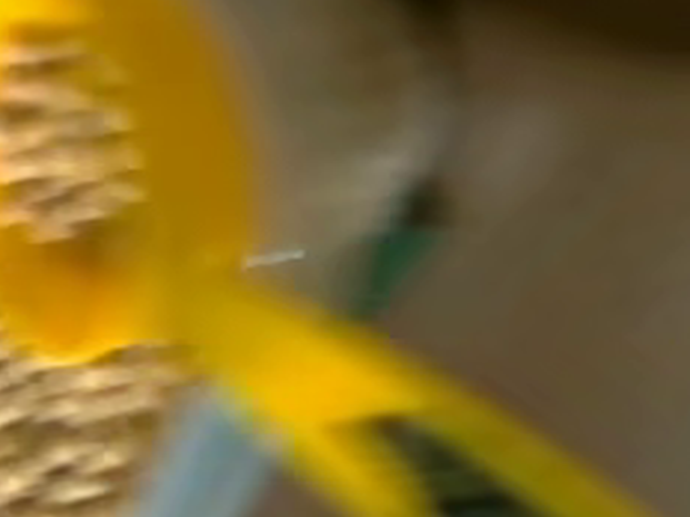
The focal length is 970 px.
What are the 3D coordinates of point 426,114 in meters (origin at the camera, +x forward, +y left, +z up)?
(0.179, -0.016, 0.027)

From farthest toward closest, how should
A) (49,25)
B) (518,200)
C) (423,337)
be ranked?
(423,337) → (518,200) → (49,25)

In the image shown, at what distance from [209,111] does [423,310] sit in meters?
0.09

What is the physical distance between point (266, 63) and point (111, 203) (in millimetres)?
57

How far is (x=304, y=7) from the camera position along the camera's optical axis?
126 mm

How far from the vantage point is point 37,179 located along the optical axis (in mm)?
174

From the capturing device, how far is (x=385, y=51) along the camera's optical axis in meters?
0.17

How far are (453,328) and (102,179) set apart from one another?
0.248ft

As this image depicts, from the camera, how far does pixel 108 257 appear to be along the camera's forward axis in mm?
165

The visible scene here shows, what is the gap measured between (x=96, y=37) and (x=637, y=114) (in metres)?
0.09

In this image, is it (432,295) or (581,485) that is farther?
(432,295)

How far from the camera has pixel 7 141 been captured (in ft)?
0.57

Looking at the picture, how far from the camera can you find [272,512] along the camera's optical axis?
24.4 centimetres

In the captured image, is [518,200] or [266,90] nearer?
[266,90]

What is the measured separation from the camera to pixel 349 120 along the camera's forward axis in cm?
13.7

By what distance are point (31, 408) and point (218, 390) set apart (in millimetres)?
70

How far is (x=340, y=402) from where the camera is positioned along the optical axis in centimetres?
11.5

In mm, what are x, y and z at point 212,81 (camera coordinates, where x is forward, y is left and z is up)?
(130, 17, 23)

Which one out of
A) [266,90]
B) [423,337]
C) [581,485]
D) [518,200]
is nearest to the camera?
[581,485]

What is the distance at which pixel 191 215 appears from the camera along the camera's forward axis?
0.13 m

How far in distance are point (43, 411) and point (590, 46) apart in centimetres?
12.2

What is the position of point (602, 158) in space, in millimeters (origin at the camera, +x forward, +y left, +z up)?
(172, -47, 18)

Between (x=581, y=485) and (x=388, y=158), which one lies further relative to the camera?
(x=388, y=158)
